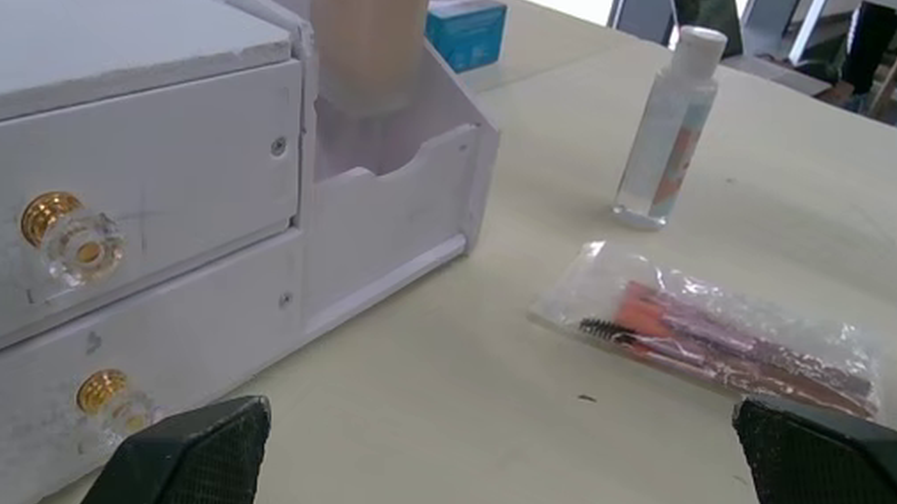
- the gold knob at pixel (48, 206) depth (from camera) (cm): 15.3
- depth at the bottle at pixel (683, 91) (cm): 34.8
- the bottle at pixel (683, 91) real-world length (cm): 10.5
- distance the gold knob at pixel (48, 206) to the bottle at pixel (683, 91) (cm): 30.1
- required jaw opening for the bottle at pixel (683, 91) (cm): 3.0
